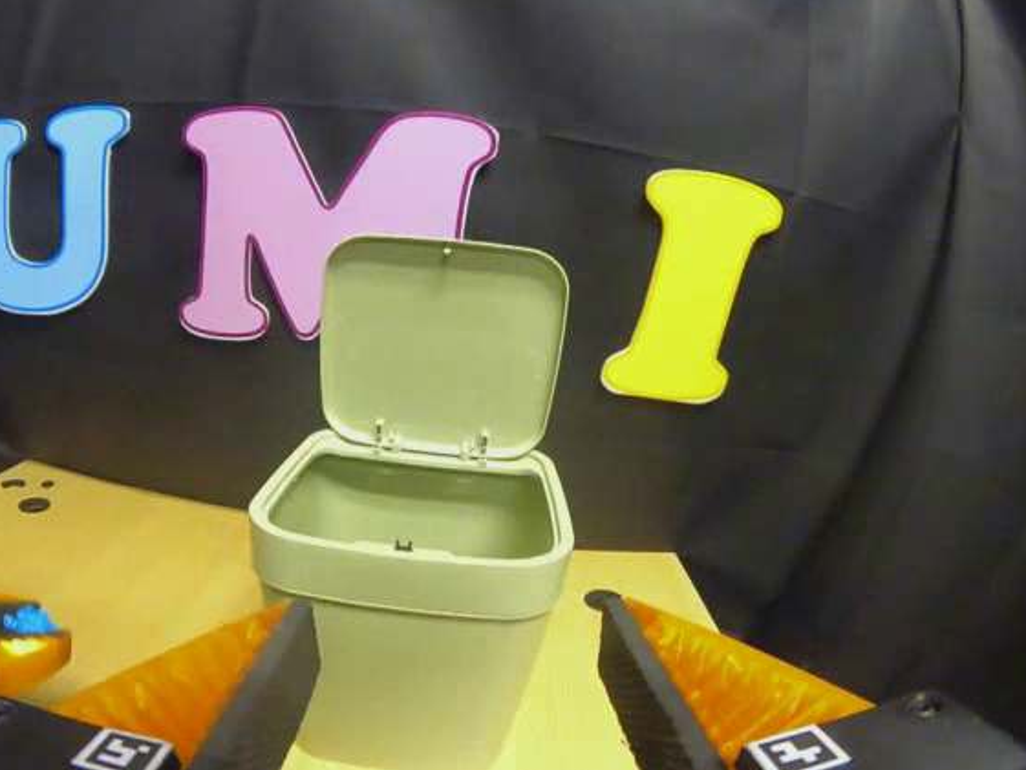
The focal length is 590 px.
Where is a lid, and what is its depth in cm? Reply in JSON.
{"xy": [445, 311], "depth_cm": 45.1}
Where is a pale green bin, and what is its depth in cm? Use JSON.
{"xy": [412, 516], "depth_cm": 54.5}
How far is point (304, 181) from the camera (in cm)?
57.0
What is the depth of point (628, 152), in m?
0.552
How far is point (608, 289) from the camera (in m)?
0.611
